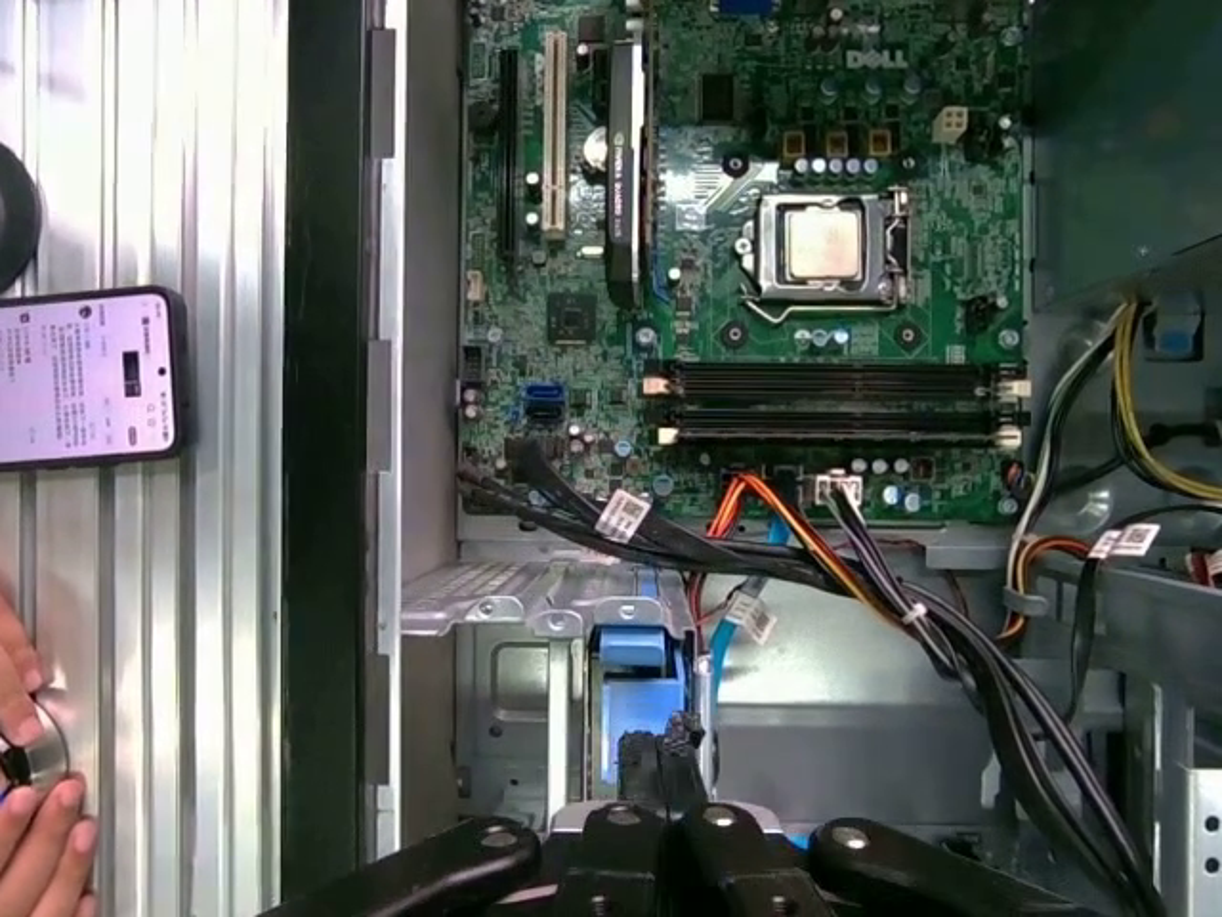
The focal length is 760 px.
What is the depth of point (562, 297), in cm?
33.1
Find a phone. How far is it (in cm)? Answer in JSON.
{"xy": [90, 362], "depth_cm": 34.5}
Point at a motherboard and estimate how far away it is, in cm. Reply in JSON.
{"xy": [745, 209], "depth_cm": 32.9}
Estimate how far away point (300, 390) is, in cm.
17.6
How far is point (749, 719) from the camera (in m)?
0.347
